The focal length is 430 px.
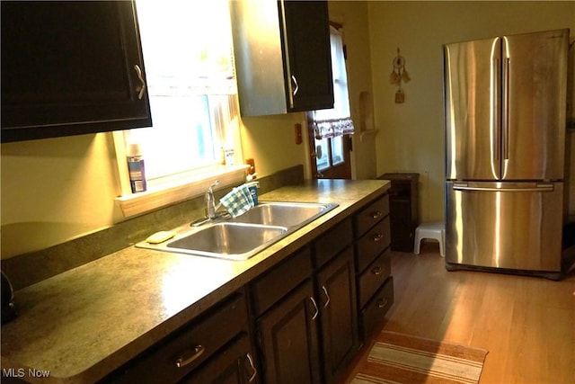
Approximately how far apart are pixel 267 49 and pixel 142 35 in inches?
25.3

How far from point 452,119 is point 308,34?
1418 mm

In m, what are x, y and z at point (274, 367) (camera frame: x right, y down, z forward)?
(-0.05, 0.62, 1.53)

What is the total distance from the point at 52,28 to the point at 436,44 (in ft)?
11.4

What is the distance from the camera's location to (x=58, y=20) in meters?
1.16

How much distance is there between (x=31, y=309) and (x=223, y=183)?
113cm

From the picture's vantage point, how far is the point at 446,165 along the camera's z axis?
3268mm

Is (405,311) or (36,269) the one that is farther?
(405,311)

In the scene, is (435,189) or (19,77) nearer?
(19,77)

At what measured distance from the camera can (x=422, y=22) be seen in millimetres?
3867

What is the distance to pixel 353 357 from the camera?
2.24 metres

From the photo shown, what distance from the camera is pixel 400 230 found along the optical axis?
3.90 m

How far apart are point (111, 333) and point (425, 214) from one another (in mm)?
3636

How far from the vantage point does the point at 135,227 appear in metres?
1.71

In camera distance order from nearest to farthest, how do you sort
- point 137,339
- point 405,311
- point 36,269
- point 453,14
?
point 137,339, point 36,269, point 405,311, point 453,14

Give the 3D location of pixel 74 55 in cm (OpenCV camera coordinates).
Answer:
(-60, -38, 120)

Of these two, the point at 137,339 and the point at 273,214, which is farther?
the point at 273,214

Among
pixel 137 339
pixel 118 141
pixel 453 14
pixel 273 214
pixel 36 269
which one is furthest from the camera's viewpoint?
pixel 453 14

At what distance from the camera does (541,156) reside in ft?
9.66

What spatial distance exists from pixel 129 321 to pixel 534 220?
2925mm

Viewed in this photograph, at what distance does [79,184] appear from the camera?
1.51 metres

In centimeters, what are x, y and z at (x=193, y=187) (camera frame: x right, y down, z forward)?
(-43, -2, 198)

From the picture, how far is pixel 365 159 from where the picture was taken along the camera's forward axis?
4.06 meters
